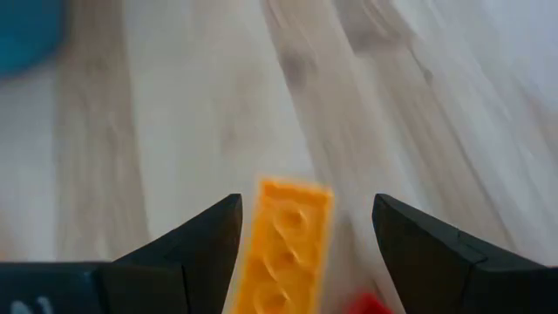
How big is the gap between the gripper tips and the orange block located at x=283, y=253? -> roughly 2.0 centimeters
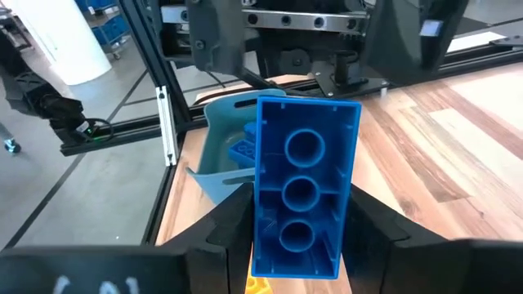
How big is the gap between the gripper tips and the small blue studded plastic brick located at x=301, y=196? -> roughly 1.2 centimeters
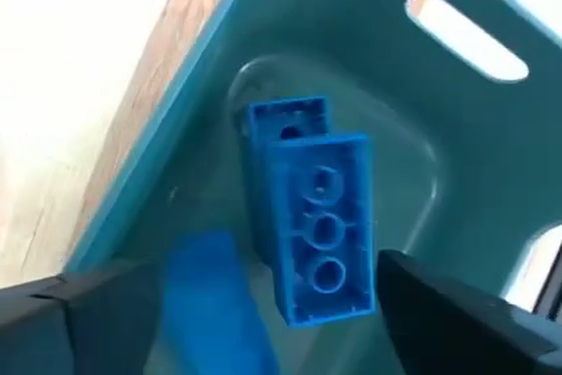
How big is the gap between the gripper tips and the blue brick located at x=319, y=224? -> roughly 4.5 centimeters
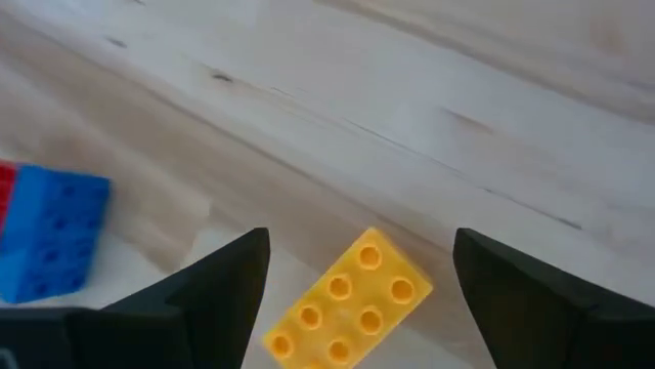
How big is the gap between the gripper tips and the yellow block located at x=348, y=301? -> roughly 2.9 centimeters
